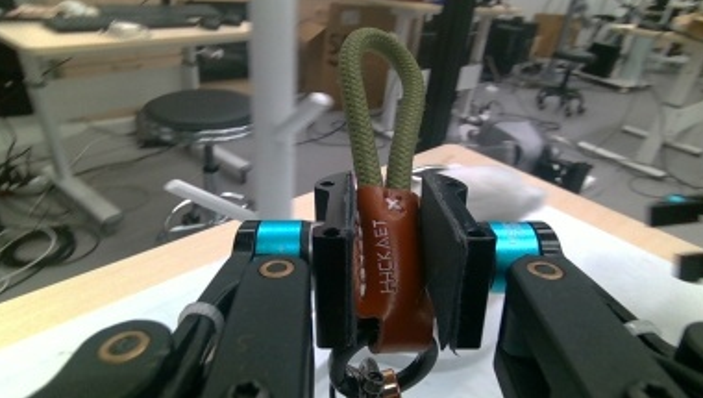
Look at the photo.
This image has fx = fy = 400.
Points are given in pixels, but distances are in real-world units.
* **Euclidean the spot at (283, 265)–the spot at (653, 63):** 5.50 m
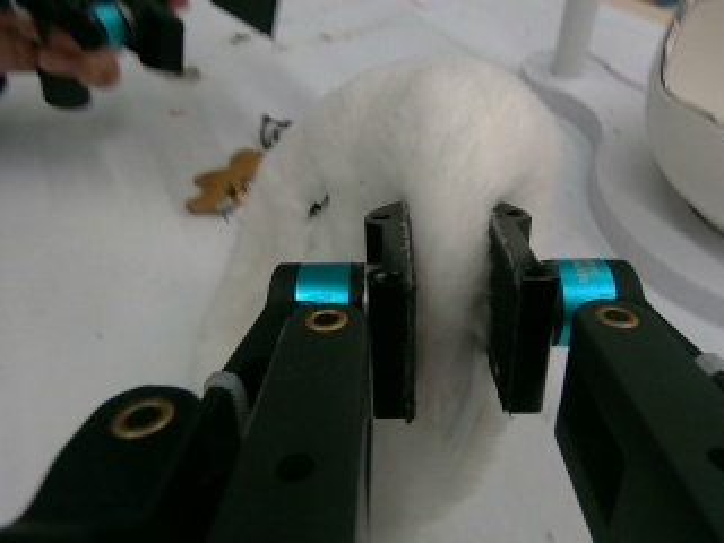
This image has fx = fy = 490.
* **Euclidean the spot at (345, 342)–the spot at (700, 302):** 0.18 m
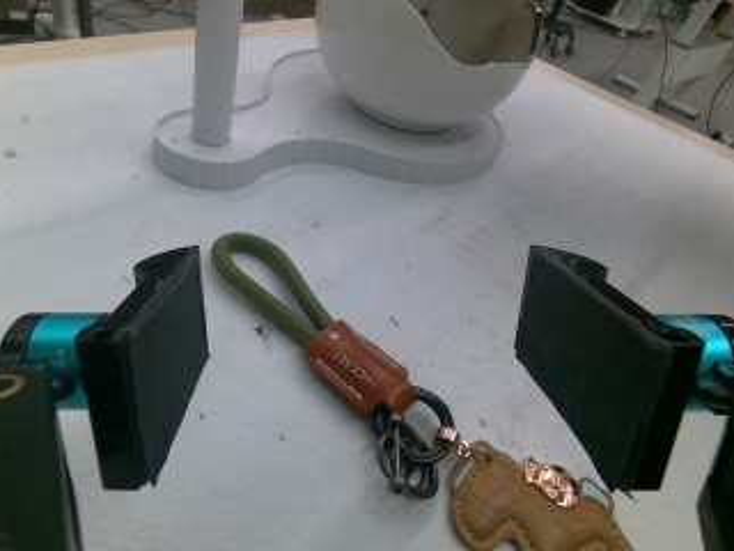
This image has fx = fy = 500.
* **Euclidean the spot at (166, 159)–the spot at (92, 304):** 0.09 m
